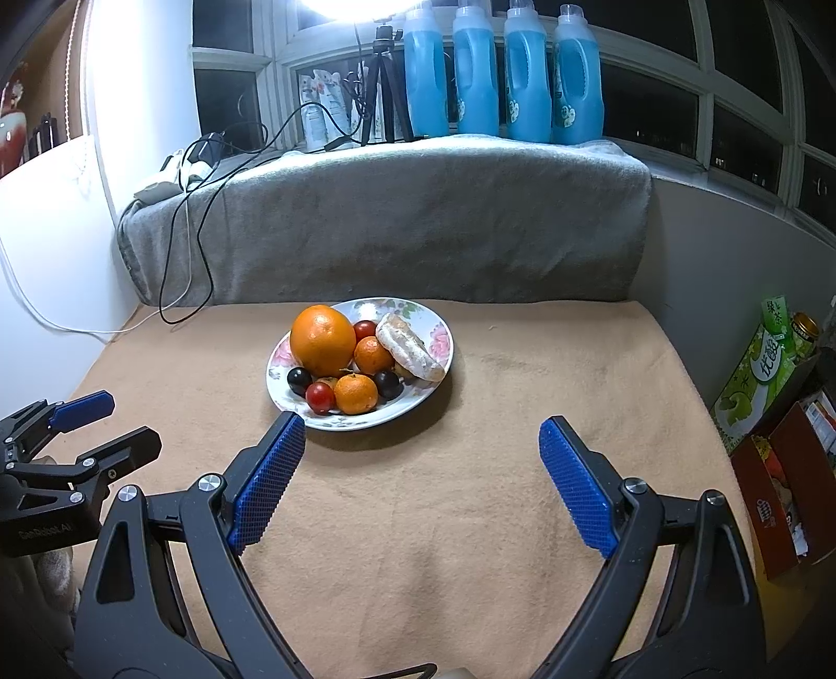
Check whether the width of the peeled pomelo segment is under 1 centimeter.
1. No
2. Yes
1. No
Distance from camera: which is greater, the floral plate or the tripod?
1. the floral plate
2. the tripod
2. the tripod
